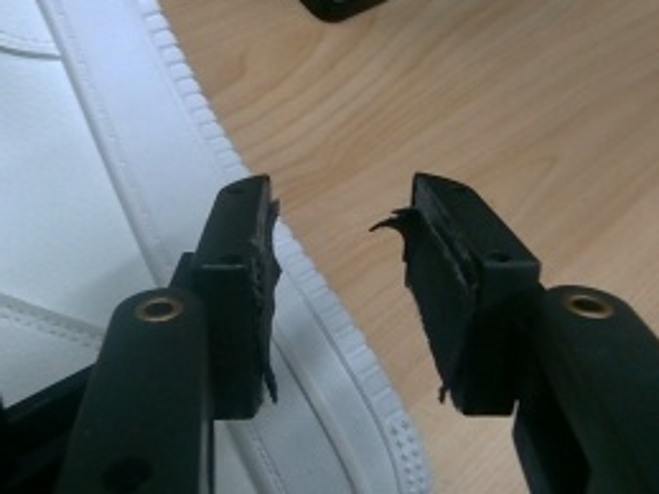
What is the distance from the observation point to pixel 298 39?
0.278m

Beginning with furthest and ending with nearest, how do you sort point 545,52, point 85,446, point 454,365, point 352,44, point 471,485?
point 545,52 → point 352,44 → point 471,485 → point 454,365 → point 85,446

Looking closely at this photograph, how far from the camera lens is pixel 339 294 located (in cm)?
22.8

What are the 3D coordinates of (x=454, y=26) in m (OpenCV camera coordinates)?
(0.069, -0.123, 0.307)

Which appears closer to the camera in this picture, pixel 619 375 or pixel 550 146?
pixel 619 375

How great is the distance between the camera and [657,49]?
338 mm

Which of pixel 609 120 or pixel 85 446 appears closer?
pixel 85 446

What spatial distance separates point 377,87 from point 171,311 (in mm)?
226

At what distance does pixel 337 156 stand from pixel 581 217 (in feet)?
0.403

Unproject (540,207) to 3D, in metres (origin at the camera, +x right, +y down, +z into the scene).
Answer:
(0.101, -0.019, 0.269)

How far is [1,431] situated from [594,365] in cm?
6.7

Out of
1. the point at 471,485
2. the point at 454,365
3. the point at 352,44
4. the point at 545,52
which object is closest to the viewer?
the point at 454,365

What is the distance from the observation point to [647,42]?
13.36 inches

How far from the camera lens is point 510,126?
286 millimetres

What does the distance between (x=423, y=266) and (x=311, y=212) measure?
14.0 centimetres

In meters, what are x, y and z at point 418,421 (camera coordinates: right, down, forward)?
(0.034, 0.067, 0.215)

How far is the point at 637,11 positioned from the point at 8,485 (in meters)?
0.408

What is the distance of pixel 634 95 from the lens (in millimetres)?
317

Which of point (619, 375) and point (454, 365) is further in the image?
point (454, 365)

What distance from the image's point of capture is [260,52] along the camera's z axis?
0.269 meters

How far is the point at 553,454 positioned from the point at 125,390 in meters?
0.053

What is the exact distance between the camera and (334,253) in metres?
0.235

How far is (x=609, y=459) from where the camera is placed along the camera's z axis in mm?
57
